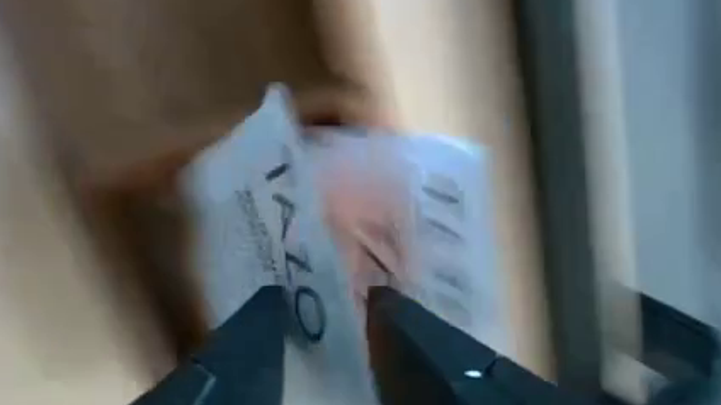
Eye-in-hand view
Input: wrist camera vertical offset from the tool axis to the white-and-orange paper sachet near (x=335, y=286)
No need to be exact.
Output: 8 mm up
